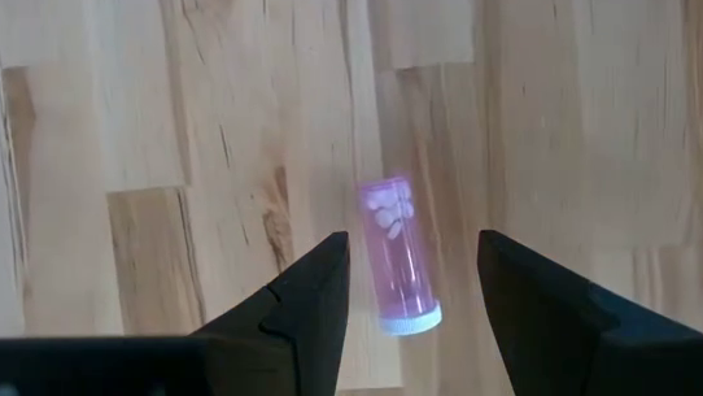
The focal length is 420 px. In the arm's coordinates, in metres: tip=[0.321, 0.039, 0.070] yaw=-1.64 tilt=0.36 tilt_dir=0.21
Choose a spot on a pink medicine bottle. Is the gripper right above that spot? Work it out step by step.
Pink medicine bottle: pixel (407, 303)
Spot straight below the gripper: (422, 214)
Gap right in the picture ≈ -0.006 m
Gap up in the picture ≈ -0.038 m
Picture right, in the arm's axes = (cos(yaw), sin(yaw)) = (cos(-1.64), sin(-1.64)) = (-0.069, -0.998)
Picture up, in the arm's axes = (-sin(yaw), cos(yaw)) = (0.998, -0.069)
Move = gap right × picture right + gap up × picture up = -0.006 × (-0.069, -0.998) + (-0.038) × (0.998, -0.069) = (-0.038, 0.009) m
Goal = tip + move = (0.321, 0.039) + (-0.038, 0.009) = (0.283, 0.048) m
Length of the move = √((-0.038)² + 0.009²) = 0.039 m
Lined up (within 0.02 m)? 0.039 ≥ 0.02, so no
